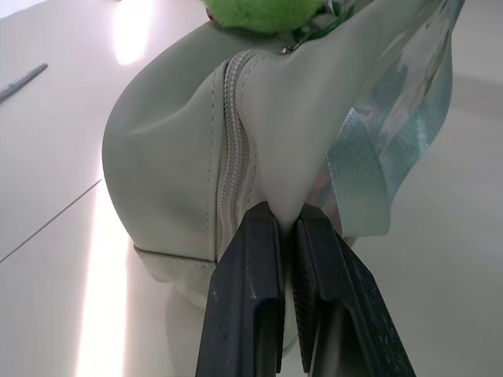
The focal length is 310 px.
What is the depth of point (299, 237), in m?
0.07
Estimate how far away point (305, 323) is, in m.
0.07
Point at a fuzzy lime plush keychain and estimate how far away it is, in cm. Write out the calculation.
Location: (264, 16)
Edge pixels: (211, 16), (313, 16)
Size in pixels = 313 - 211 = 102 px
Actual size ≈ 4.5 cm
Depth = focal length * actual size / size in pixels = 310 * 4.5 / 102 = 13.7 cm
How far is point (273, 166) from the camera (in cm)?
8.6
